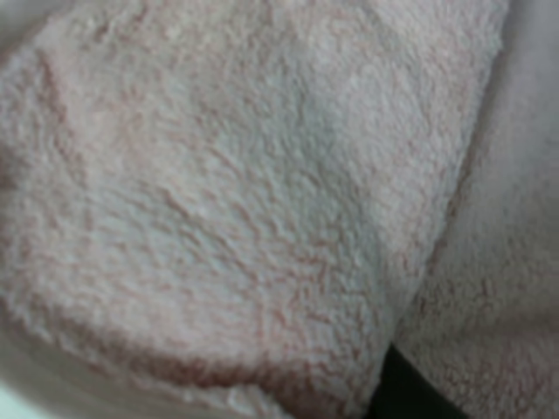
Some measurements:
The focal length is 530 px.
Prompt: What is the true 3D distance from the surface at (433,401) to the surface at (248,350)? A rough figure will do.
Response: 0.03 metres

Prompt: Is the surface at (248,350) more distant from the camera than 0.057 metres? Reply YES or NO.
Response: YES

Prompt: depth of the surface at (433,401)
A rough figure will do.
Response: 0.08 metres

